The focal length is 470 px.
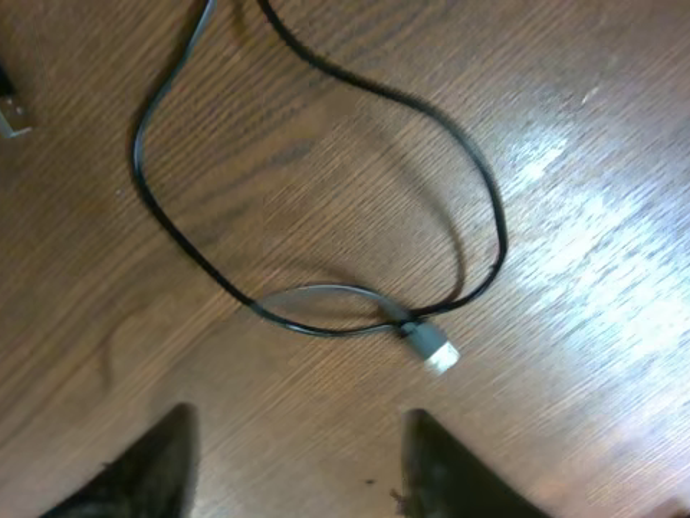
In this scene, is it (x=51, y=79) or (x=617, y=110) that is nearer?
(x=51, y=79)

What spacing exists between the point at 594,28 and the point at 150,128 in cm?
17.4

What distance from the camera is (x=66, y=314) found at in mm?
188

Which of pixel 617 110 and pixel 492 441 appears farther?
pixel 492 441

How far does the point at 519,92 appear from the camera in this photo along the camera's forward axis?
0.622 ft

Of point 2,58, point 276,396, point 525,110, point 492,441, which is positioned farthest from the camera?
point 492,441

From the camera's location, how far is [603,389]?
0.251 meters

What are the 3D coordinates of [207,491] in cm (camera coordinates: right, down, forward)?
(-7.0, 11.9, 23.2)

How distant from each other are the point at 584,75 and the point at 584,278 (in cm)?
9.0

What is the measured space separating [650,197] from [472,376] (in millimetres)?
113

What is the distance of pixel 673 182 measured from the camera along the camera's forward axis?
0.216m

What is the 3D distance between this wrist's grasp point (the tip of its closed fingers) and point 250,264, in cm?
11.0

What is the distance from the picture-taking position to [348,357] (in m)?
0.219

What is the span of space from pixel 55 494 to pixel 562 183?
279mm

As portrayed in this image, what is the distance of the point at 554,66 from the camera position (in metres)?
0.189

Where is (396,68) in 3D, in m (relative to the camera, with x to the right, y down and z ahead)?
(0.019, -0.072, 0.178)

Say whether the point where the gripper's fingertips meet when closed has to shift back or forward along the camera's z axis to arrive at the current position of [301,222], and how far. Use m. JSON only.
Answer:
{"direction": "forward", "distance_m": 0.098}

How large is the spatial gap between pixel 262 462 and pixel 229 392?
46 mm

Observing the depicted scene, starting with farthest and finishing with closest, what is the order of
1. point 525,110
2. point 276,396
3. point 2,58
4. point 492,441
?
point 492,441 > point 276,396 > point 525,110 > point 2,58

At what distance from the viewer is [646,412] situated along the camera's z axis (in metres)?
0.262

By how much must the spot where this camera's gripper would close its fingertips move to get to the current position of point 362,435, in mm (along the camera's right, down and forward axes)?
(17, 54, 141)

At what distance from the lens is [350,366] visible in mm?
220

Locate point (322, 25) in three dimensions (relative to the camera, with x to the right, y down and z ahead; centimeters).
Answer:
(-0.8, -8.5, 16.9)

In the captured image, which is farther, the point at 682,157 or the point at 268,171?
the point at 682,157

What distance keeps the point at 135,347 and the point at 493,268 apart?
163 mm

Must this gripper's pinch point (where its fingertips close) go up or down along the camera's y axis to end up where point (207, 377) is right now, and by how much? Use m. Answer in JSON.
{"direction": "down", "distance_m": 0.020}

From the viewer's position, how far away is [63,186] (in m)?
0.171
